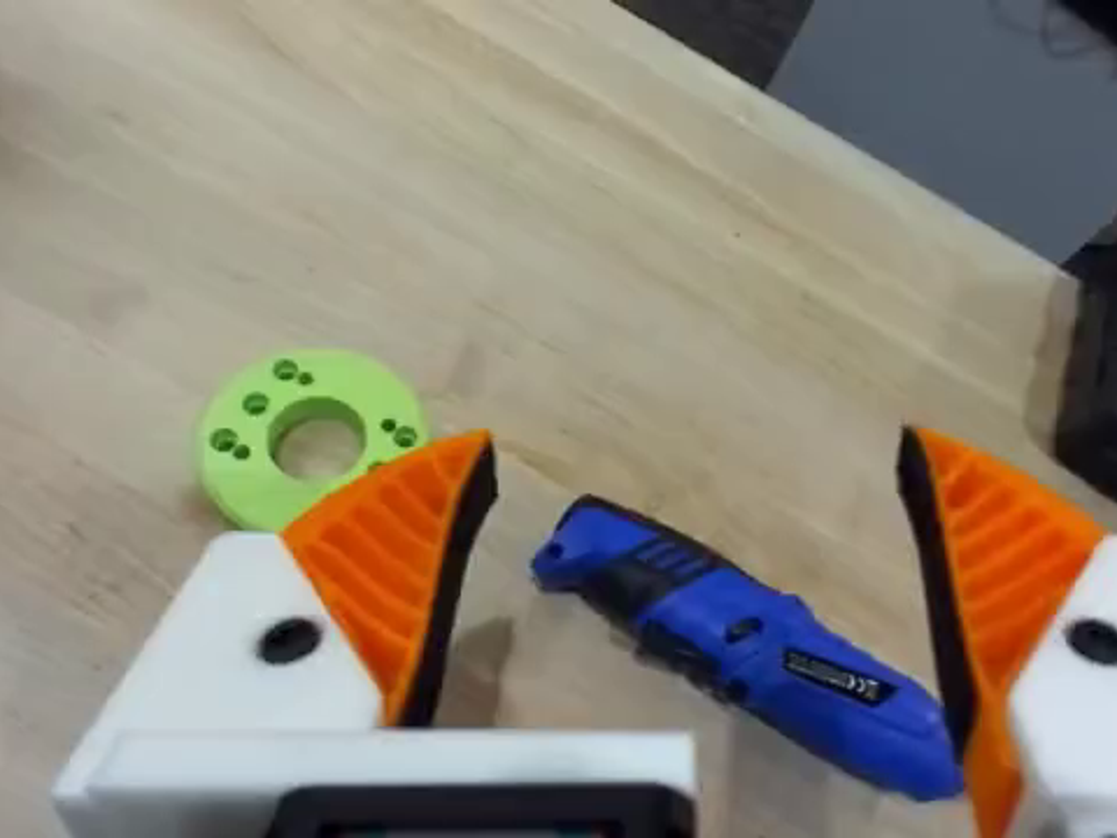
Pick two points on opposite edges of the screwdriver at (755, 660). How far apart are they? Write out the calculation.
Actual size ~ 5.3 cm
Endpoints: (730, 704), (793, 596)
Size in the image = sqrt((793 - 730)**2 + (704 - 596)**2) = 125 px
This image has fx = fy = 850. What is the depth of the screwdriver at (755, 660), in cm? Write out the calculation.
Depth = focal length * actual size / size in the image = 850 * 5.3 / 125 = 36.0 cm
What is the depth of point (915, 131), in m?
1.501
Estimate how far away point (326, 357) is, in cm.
36.9
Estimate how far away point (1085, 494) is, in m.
0.493
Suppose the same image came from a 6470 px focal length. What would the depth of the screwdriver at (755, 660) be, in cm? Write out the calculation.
Depth = focal length * actual size / size in the image = 6470 * 5.3 / 125 = 274.3 cm
